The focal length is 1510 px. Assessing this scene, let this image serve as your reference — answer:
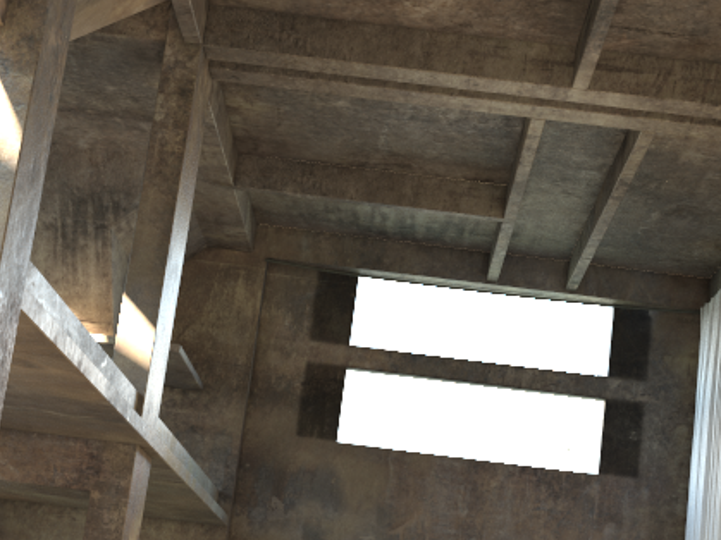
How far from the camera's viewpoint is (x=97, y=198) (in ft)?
76.6

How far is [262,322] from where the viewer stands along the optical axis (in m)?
27.4

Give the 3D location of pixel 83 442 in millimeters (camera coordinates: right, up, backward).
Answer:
(-3180, -1991, -17317)

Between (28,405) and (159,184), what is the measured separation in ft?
12.3

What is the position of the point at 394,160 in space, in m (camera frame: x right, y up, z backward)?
(0.53, 1.67, -23.37)

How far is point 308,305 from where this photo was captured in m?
27.5

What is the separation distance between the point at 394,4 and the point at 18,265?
844 cm

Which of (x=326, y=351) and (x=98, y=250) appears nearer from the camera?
(x=98, y=250)

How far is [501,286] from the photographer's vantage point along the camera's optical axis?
27.3 meters

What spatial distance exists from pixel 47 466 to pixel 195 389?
9.42 meters

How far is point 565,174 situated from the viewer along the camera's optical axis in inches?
904

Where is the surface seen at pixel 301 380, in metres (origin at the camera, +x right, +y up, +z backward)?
(-1.05, -2.00, -27.14)

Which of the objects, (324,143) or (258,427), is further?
(258,427)

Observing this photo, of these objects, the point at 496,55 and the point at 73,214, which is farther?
the point at 73,214

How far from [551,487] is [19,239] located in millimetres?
17356

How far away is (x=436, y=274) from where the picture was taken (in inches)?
1075

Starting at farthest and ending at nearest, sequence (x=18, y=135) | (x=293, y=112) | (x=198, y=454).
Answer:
(x=198, y=454) > (x=293, y=112) > (x=18, y=135)

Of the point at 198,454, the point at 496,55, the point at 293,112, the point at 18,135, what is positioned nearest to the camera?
the point at 18,135

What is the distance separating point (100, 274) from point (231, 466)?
4.50 meters

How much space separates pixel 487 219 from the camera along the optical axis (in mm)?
23794

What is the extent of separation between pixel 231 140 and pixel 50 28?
12.1m

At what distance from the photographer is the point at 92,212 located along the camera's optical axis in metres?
23.5

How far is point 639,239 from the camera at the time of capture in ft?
84.0
